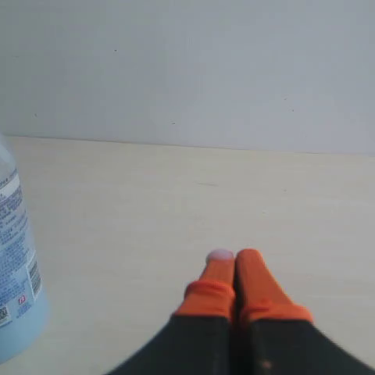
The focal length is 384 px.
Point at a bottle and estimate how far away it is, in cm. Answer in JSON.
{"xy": [5, 274], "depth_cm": 28.5}
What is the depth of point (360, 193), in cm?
57.7
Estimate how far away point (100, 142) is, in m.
0.689
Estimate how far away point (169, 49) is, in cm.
61.2
